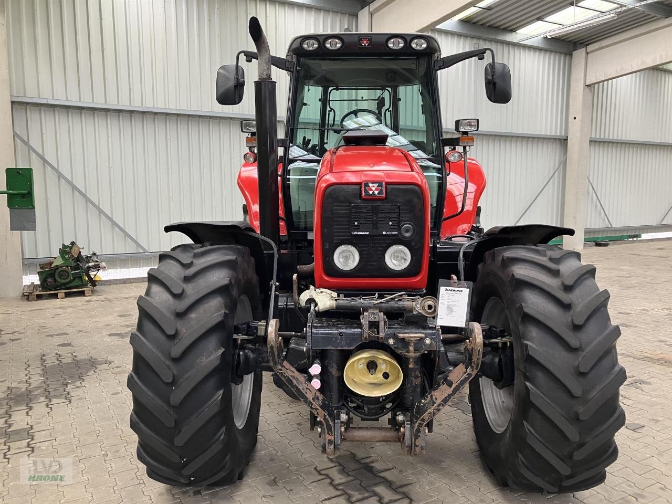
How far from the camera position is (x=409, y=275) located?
2.58 m

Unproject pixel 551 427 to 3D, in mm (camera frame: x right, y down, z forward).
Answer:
(882, 718, 2178)

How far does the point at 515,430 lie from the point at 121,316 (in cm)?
523

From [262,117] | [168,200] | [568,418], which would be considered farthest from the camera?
[168,200]

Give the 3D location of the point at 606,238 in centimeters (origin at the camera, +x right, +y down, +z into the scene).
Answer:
(736, -36, 1450)

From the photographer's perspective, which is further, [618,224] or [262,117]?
[618,224]

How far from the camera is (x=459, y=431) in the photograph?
3295 millimetres

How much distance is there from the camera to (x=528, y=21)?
11164 mm

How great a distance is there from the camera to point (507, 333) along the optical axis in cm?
252

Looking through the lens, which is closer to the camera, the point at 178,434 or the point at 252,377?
the point at 178,434

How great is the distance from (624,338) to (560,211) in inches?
342

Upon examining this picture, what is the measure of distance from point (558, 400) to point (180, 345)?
5.14ft

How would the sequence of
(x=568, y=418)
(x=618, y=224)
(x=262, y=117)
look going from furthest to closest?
1. (x=618, y=224)
2. (x=262, y=117)
3. (x=568, y=418)

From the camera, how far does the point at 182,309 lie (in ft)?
7.48

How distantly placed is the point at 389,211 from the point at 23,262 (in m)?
7.22

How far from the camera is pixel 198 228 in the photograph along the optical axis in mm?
2760

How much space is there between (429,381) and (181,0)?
811 centimetres

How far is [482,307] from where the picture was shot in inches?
111

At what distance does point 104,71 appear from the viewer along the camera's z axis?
26.7 ft

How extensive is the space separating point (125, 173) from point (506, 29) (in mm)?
8632

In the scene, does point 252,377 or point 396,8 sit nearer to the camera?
point 252,377

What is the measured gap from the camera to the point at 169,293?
236 cm

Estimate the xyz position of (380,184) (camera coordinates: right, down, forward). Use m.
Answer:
(0.21, -0.32, 2.51)
